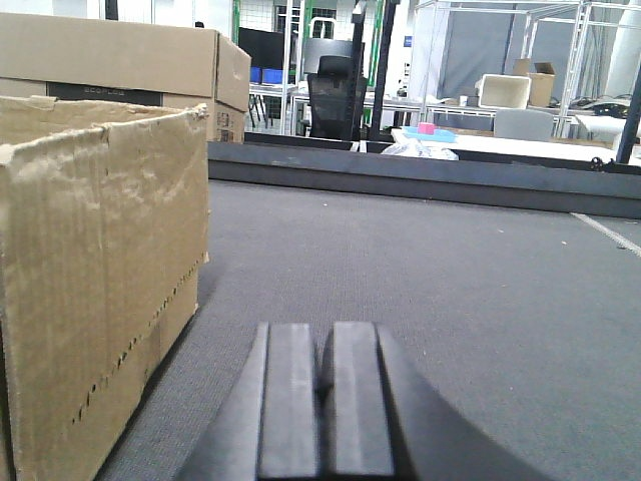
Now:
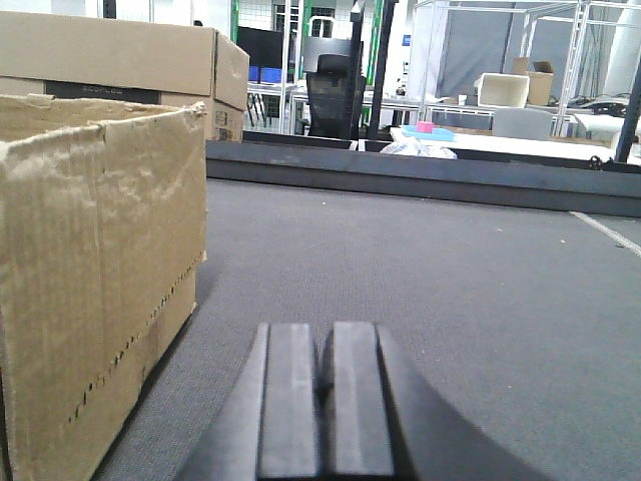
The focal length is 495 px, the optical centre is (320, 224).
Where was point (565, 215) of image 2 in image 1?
[566, 217]
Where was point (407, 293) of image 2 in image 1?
[408, 294]
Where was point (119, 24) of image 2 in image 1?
[121, 25]
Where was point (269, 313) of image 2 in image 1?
[271, 314]
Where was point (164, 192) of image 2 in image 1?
[167, 194]
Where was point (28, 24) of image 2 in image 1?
[30, 26]
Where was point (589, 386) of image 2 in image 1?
[591, 387]
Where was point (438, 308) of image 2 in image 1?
[439, 309]
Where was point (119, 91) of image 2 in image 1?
[121, 93]
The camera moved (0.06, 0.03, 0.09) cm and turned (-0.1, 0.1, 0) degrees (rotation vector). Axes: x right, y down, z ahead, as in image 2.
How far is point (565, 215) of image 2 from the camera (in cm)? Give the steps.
In image 1: (566, 217)
Lens distortion: small
With the camera's turn undone = (566, 217) rotated by (0.1, -0.1, 0) degrees = (565, 216)
Parallax in y = 216 - 215 = 1 px, too small to triangulate
Depth by eye ~ 91.5 cm
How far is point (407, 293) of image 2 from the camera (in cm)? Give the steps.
In image 1: (408, 294)
Lens distortion: small
With the camera's turn undone = (408, 294) rotated by (0.1, -0.1, 0) degrees = (407, 293)
Parallax in x = 407 - 407 = 0 px, too small to triangulate
Depth by eye ~ 55.9 cm
